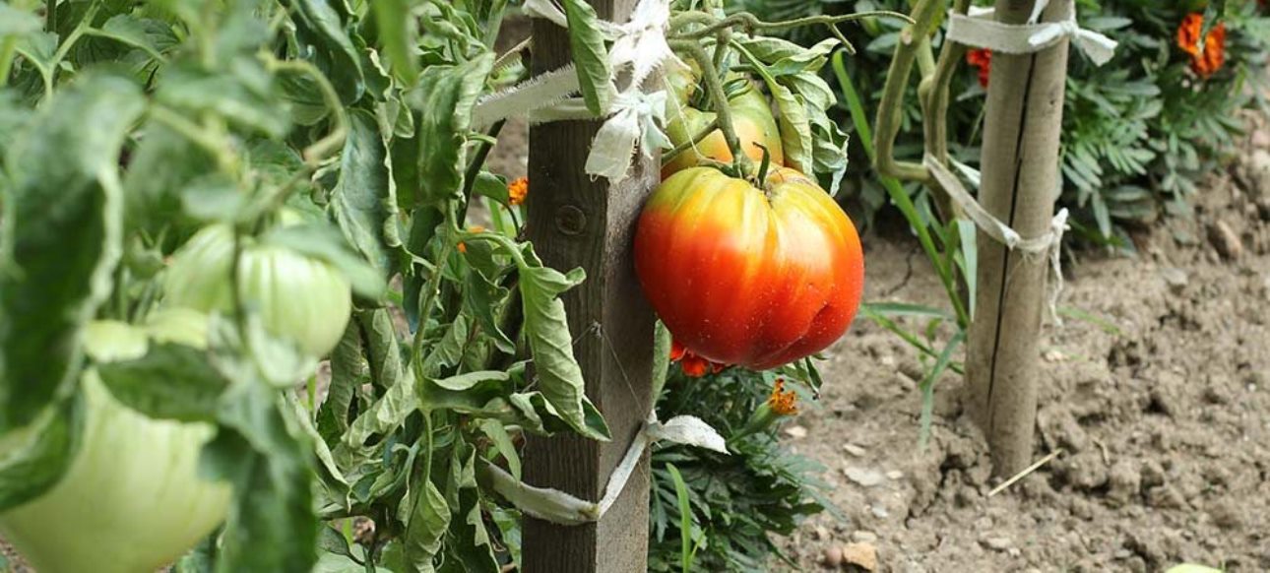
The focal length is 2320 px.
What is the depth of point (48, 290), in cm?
62.1
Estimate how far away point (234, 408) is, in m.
0.62
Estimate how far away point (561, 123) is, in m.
1.03
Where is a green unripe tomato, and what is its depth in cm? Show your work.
Pixel: (263, 287)
Endpoints: (173, 258), (349, 315)
Apparent size = √((349 − 173)² + (315 − 258)²) = 185 px
True size ≈ 5.2 cm
Depth = focal length × true size / apparent size = 2320 × 5.2 / 185 = 65.2 cm
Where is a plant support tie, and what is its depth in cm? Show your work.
Pixel: (616, 479)
Endpoints: (517, 507), (713, 428)
Apparent size = √((713 − 517)² + (507 − 428)²) = 211 px
True size ≈ 10.2 cm
Depth = focal length × true size / apparent size = 2320 × 10.2 / 211 = 112.2 cm
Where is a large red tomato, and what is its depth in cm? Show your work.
Pixel: (749, 265)
Endpoints: (638, 231), (858, 300)
Apparent size = √((858 − 638)² + (300 − 231)²) = 231 px
True size ≈ 10.1 cm
Depth = focal length × true size / apparent size = 2320 × 10.1 / 231 = 101.4 cm
